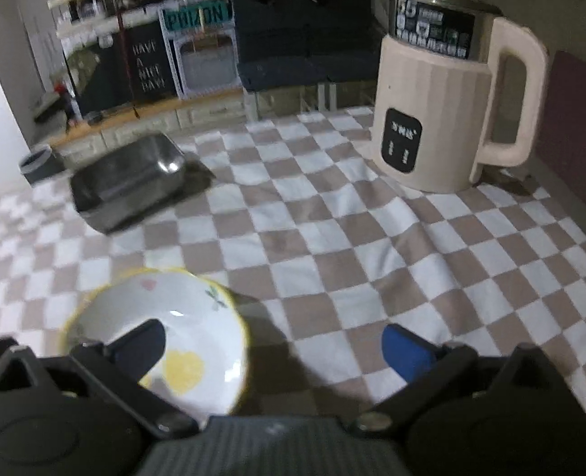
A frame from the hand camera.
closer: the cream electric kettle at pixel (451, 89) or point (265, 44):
The cream electric kettle at pixel (451, 89).
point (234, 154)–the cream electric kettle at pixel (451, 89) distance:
10.7 inches.
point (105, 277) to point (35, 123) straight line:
86.3 inches.
